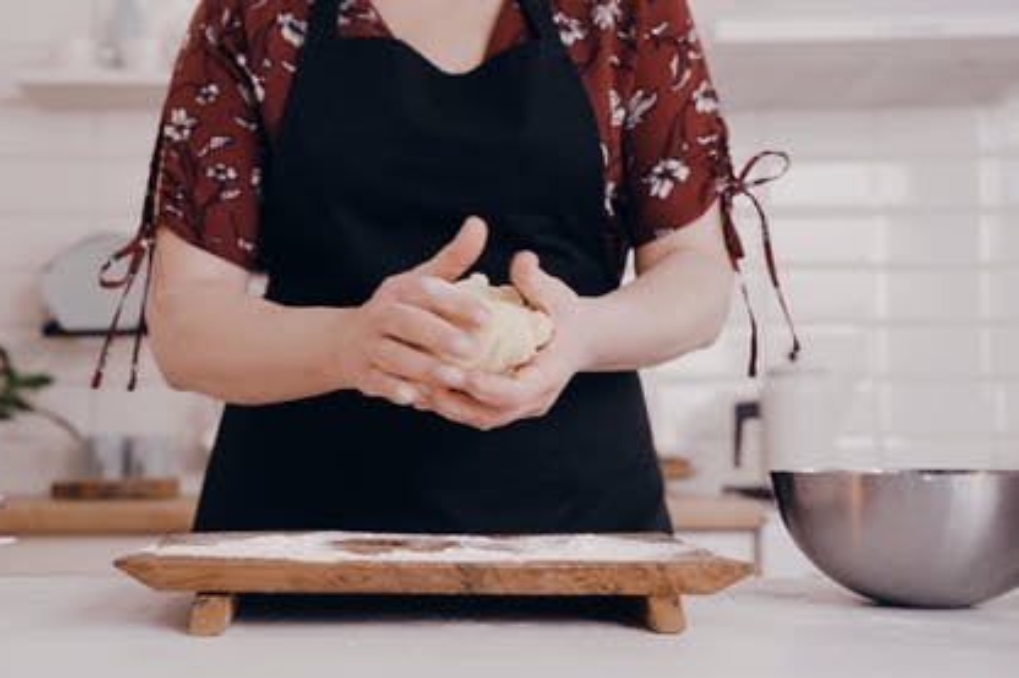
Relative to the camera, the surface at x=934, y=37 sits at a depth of 3.05 metres.
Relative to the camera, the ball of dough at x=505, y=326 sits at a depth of 1.63 metres.
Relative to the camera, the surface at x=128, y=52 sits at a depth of 3.37 metres.
